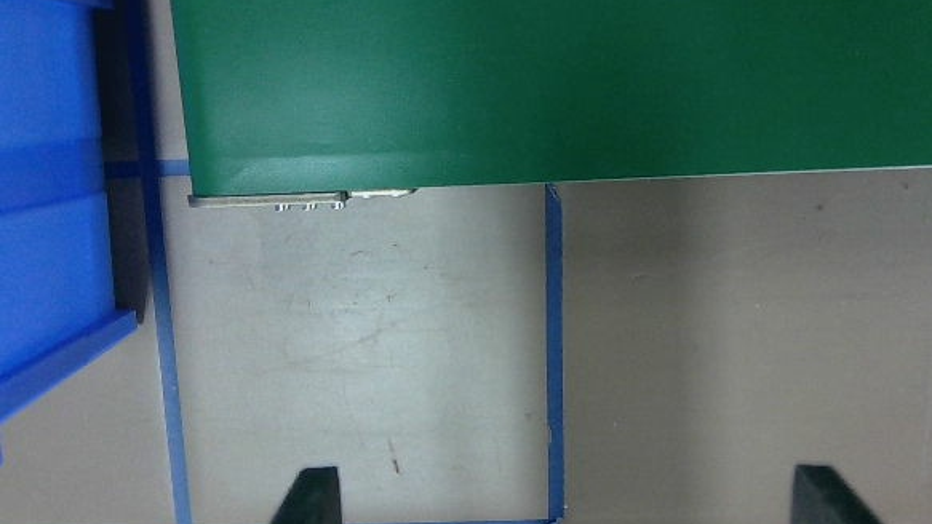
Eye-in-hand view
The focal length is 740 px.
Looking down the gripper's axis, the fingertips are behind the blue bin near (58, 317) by 22.0 cm.
